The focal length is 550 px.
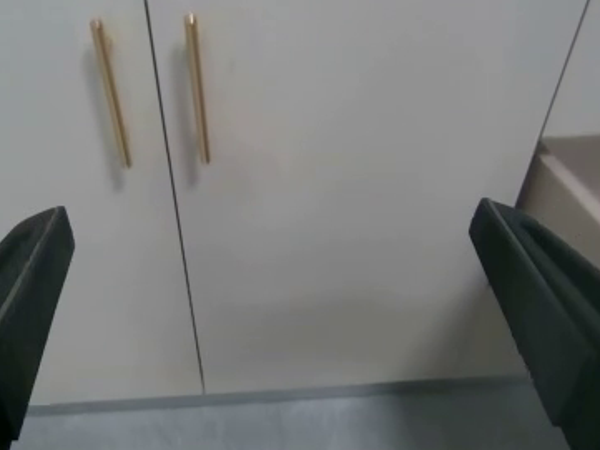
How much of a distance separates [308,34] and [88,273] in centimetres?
37.2

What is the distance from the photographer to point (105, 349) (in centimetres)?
71.8

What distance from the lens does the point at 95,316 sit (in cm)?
67.6

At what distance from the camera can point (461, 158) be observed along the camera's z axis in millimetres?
615

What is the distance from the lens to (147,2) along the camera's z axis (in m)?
0.449

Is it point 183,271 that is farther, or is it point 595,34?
point 183,271

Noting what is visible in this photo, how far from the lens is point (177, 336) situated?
0.724 m

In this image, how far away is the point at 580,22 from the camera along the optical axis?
0.536 meters

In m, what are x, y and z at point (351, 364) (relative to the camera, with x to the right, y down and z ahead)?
(0.075, 0.211, 0.829)

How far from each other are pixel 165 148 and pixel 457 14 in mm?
298

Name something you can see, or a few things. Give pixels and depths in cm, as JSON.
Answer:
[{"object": "cabinet doors", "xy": [153, 156], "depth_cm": 54.3}]

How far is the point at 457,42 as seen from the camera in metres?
0.525

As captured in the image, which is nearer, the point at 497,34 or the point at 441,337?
the point at 497,34

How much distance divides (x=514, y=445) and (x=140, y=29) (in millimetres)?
846

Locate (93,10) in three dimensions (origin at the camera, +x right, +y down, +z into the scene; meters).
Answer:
(-0.174, -0.181, 0.443)

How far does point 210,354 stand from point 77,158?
357 millimetres

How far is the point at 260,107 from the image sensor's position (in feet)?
1.741
